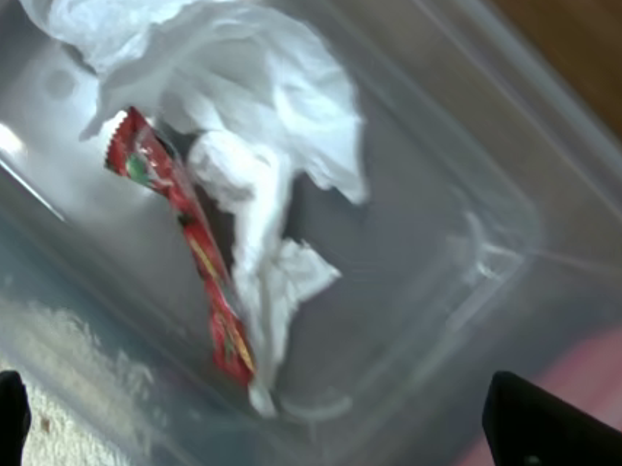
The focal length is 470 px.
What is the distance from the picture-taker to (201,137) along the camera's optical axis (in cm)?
22.0

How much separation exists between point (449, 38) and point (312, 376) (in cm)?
19.3

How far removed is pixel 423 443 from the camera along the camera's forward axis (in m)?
0.277

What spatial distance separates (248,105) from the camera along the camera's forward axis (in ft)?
0.711

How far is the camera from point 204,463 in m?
0.260

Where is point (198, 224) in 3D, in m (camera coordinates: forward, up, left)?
(0.206, 0.004, 0.050)

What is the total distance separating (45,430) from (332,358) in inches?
6.38

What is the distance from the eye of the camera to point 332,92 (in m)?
0.191

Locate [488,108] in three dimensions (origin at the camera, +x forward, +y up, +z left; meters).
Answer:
(0.259, 0.066, -0.093)

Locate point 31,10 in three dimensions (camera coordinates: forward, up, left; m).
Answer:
(0.195, 0.099, 0.124)

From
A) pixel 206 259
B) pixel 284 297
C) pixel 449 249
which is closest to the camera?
pixel 206 259

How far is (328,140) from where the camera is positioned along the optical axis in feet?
0.651

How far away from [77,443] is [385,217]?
8.24 inches

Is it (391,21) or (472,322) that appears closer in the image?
(391,21)

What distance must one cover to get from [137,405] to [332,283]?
0.127 m

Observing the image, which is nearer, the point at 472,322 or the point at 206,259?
the point at 206,259

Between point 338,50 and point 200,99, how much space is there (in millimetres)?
78

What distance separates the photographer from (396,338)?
0.871ft

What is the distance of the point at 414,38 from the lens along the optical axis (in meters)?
0.247

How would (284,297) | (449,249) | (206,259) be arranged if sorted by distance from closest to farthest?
(206,259) < (284,297) < (449,249)

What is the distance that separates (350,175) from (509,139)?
4.31 inches

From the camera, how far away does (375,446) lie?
27.5 centimetres

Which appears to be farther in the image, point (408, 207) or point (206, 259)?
point (408, 207)
